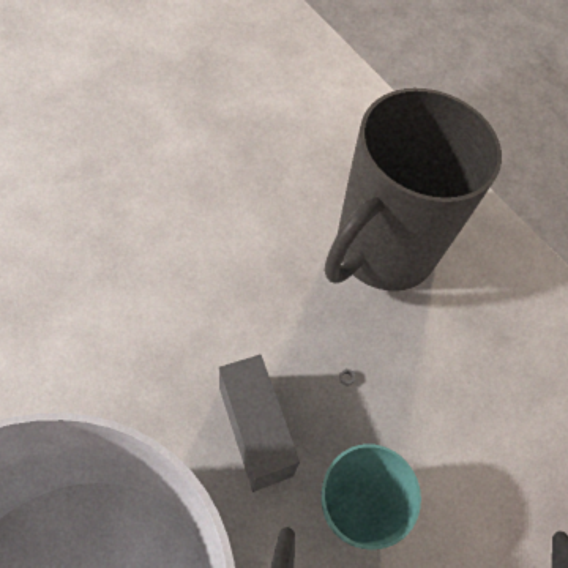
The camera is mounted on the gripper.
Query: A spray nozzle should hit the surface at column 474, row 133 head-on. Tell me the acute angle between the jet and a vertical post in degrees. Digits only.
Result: 89
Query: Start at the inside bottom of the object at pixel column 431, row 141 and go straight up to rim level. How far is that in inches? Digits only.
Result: 4.4
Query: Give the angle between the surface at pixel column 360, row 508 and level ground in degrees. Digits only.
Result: 0
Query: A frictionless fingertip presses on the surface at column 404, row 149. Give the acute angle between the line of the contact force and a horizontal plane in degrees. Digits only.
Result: 2
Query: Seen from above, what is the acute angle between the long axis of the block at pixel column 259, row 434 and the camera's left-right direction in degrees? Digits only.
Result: 71
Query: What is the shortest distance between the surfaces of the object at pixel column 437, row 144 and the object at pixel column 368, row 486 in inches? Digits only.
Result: 4.1
